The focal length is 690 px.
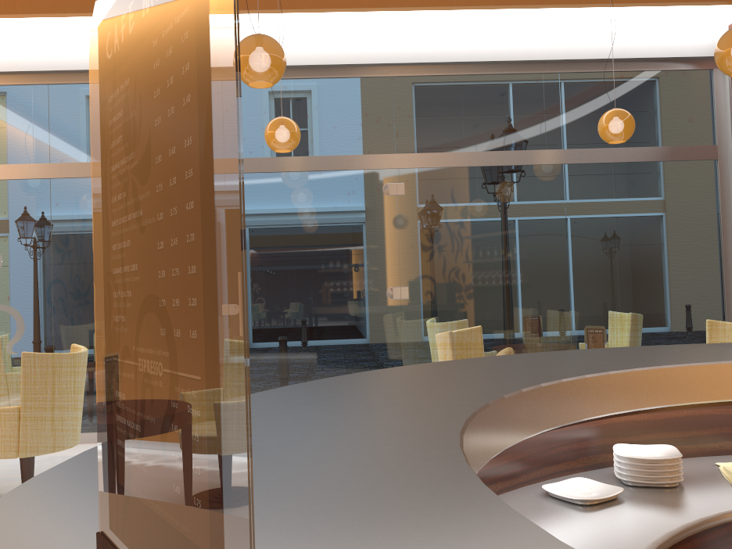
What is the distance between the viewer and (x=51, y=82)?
6543 mm

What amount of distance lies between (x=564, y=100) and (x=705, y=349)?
205 inches

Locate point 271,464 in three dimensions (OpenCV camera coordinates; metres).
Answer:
(-0.11, 0.23, 0.83)

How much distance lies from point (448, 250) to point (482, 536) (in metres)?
6.18

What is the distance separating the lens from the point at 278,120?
560cm

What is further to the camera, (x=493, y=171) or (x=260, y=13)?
(x=493, y=171)

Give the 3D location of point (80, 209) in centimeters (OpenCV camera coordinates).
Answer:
(-269, -61, 653)

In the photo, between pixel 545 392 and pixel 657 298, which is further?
pixel 657 298

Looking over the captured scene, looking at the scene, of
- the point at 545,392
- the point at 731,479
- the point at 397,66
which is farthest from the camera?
the point at 397,66

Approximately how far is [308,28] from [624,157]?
3.31 m

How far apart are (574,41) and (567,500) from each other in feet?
19.9

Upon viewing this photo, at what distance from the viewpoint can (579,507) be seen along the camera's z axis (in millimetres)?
1510

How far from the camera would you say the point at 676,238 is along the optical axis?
6803mm

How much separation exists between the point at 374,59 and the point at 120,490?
21.5 feet

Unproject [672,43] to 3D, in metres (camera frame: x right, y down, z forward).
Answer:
(2.98, -2.25, 6.77)

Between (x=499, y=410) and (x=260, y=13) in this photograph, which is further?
(x=260, y=13)

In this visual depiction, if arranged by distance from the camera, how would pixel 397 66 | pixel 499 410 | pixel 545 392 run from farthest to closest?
pixel 397 66, pixel 545 392, pixel 499 410

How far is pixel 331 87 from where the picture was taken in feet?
21.9

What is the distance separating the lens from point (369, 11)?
626 centimetres

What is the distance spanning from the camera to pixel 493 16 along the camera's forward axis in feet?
21.5

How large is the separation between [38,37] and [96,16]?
22.8 ft

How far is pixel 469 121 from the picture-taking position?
22.1 ft

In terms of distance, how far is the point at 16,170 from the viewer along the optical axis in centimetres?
650
